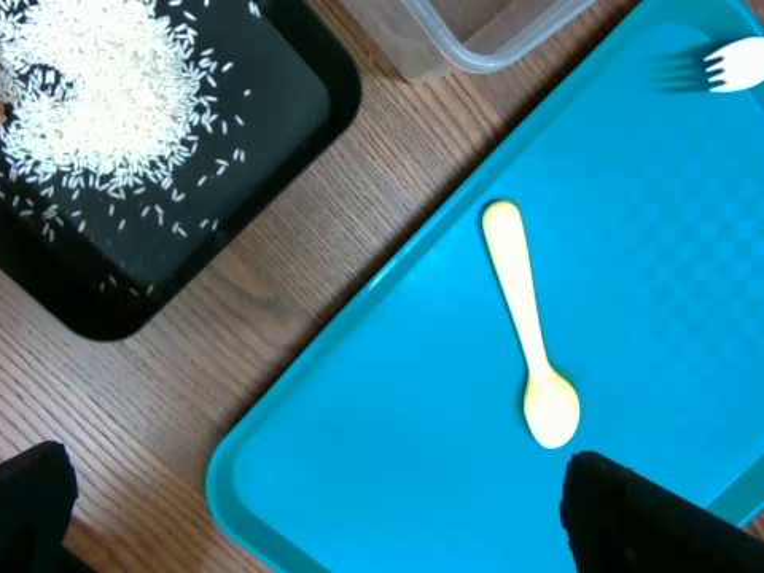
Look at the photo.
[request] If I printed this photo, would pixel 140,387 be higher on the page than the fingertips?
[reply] Yes.
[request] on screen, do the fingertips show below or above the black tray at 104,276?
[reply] Below.
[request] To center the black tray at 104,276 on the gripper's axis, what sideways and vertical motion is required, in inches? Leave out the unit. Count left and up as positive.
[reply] 4.6, -1.8
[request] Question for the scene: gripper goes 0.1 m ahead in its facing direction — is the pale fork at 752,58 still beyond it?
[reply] Yes.
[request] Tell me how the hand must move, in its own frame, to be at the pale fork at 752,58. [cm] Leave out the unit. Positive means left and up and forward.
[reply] -22.9, 6.2, 22.7
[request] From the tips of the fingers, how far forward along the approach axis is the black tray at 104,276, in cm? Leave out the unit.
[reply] 18.5
